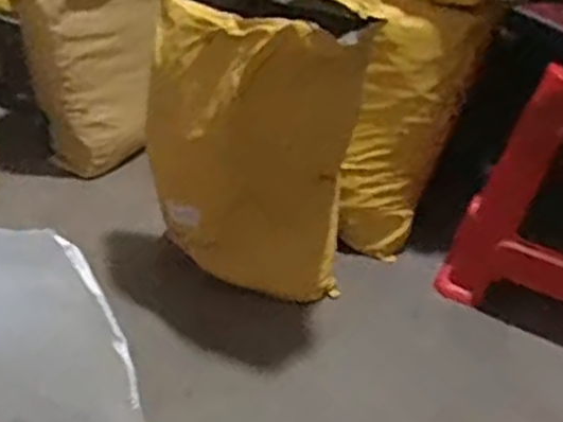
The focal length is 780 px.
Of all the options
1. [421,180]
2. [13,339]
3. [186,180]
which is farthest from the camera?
[421,180]

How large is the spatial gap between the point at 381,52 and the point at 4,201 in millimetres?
862

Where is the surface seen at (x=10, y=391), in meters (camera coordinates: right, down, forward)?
(-0.306, 0.203, 0.844)

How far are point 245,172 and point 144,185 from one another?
0.42m

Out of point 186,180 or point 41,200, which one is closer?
point 186,180

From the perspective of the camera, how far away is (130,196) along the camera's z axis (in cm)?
172.0

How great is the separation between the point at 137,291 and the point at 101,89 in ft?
1.47

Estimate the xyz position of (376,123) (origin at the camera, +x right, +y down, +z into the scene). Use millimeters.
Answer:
(177, -163, 1547)

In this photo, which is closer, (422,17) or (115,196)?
(422,17)

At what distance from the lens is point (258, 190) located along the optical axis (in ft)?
4.53

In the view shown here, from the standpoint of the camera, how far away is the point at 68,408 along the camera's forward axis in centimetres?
85.7

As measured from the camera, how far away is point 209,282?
1529 mm

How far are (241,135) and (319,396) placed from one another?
0.54 m

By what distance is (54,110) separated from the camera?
5.610 ft

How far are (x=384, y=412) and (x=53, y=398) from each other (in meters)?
0.81

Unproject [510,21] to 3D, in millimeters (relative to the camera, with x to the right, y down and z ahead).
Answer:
(388, -322, 1443)

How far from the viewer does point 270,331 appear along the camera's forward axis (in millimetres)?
1529

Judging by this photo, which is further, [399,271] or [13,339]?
[399,271]

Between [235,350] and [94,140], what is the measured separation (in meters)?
0.57

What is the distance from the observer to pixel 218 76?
126.6 cm

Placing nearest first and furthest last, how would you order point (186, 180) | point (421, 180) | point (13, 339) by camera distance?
point (13, 339)
point (186, 180)
point (421, 180)

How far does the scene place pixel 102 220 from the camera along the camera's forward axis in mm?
1743

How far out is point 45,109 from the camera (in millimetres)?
1730
